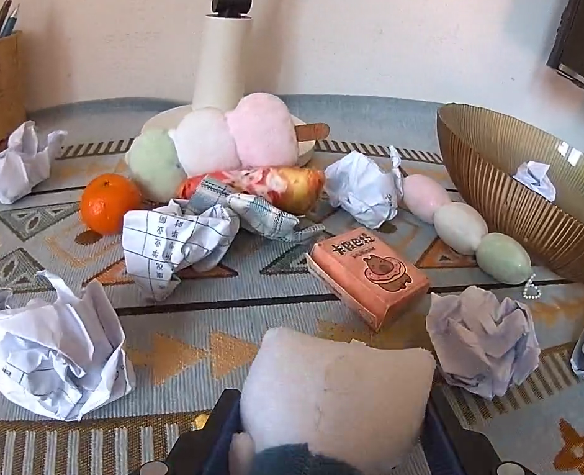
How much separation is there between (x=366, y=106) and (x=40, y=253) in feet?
1.270

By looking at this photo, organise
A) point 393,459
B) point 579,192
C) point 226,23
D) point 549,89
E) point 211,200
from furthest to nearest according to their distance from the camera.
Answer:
point 549,89 → point 579,192 → point 226,23 → point 211,200 → point 393,459

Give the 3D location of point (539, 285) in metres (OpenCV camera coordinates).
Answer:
(0.190, 0.031, 0.248)

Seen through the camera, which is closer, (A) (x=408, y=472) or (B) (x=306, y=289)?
(A) (x=408, y=472)

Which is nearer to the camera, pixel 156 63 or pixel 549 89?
pixel 156 63

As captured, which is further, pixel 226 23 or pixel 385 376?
pixel 226 23

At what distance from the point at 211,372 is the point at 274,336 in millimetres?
60

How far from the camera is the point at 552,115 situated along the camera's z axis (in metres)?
0.501

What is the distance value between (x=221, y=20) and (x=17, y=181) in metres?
0.207

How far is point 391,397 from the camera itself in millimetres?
93

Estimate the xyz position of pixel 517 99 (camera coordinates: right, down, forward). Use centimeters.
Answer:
(32.8, -22.4, 47.8)

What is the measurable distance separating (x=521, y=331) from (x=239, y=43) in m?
0.311

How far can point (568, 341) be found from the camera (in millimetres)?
202

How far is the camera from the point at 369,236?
22.2 centimetres

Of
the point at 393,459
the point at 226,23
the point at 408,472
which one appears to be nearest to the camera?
the point at 393,459

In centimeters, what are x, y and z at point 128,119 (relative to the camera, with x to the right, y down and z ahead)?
(-17.6, -13.1, 37.1)

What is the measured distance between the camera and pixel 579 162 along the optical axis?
35.8cm

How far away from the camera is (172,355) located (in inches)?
6.29

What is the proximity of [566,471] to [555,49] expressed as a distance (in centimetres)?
44.1

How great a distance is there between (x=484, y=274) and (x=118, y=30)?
1.375 ft

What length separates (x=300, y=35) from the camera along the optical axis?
0.389m

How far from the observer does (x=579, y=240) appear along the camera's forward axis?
189 mm

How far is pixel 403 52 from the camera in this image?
16.48 inches
